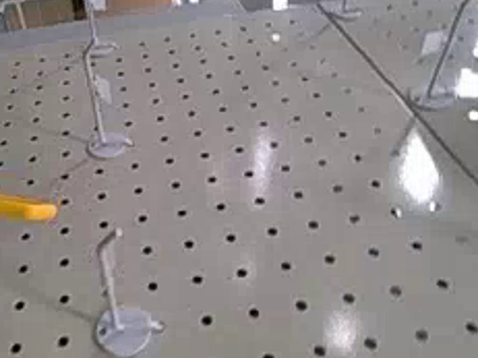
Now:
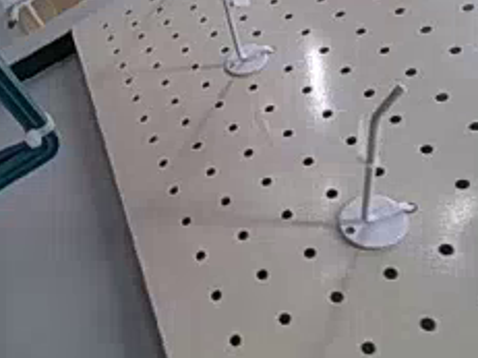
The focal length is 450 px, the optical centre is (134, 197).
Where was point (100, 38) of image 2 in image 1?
[6, 73]
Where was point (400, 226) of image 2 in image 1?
[141, 342]
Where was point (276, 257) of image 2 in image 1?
[35, 336]
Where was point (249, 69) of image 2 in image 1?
[104, 154]
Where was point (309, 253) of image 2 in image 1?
[62, 341]
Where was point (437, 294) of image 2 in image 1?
out of view
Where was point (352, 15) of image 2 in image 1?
[205, 139]
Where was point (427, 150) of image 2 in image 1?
[197, 280]
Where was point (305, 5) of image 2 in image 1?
[177, 114]
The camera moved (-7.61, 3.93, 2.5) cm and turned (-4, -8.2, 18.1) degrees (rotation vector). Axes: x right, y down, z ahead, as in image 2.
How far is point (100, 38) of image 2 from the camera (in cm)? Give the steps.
Match in image 1: (6, 73)
Lens distortion: small
Without the rotation = (6, 73) rotated by (4, 8.2, -18.1) degrees = (35, 80)
Parallax in x = 35 - 100 = -65 px
Pixels from centre = 35 - 134 = -99 px
Depth = (focal length × move right - pixels from centre × move ahead) / parallax = (450 × (-7.61) - (-99) × 2.5) / (-65) = (-3424.5 - (-247.5)) / (-65) = -3177 / (-65) = 48.9 cm
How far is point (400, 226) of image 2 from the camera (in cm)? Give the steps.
Match in image 1: (141, 342)
Lens distortion: small
Without the rotation = (141, 342) rotated by (4, 8.2, -18.1) degrees = (244, 292)
Parallax in x = 244 - 400 = -156 px
Pixels from centre = 244 - 134 = 110 px
Depth = (focal length × move right - pixels from centre × move ahead) / parallax = (450 × (-7.61) - 110 × 2.5) / (-156) = (-3424.5 - 275) / (-156) = -3699.5 / (-156) = 23.7 cm
